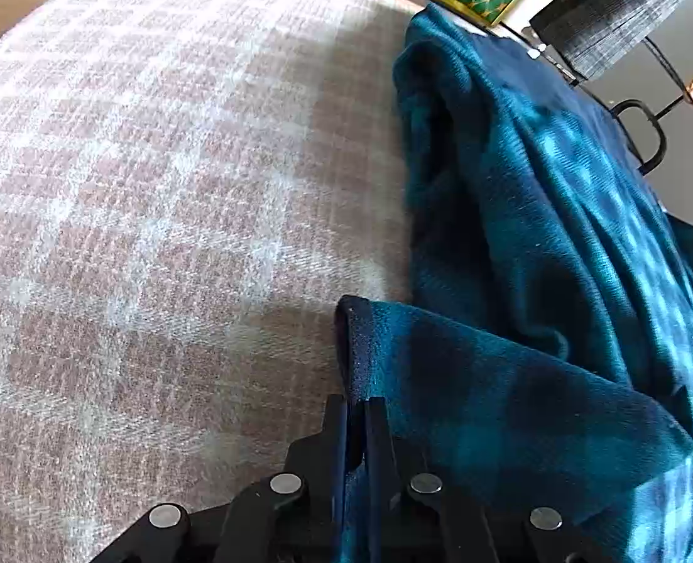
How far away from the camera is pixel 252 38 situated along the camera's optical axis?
8.72 inches

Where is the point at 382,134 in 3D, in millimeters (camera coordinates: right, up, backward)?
(21, 89, -220)

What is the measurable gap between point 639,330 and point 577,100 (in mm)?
357

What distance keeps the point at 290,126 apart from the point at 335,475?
17.4 cm

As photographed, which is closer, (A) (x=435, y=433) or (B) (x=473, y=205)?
(A) (x=435, y=433)

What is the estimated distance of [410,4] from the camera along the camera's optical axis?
0.359 m

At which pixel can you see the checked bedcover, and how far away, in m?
[112,215], 0.138 m

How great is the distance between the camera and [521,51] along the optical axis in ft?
1.218

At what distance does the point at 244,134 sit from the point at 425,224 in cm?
10.1

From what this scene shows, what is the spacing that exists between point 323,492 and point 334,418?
2.9 centimetres

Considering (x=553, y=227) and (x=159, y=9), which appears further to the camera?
(x=159, y=9)

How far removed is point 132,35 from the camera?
0.609 ft

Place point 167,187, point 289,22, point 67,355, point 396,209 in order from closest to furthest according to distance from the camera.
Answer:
point 67,355, point 167,187, point 396,209, point 289,22

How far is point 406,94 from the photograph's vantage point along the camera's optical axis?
224 mm

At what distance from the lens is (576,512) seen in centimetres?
10.5

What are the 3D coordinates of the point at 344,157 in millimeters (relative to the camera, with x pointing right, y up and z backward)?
(-1, 66, -199)

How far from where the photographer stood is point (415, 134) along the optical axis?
0.684ft

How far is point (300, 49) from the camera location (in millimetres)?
233
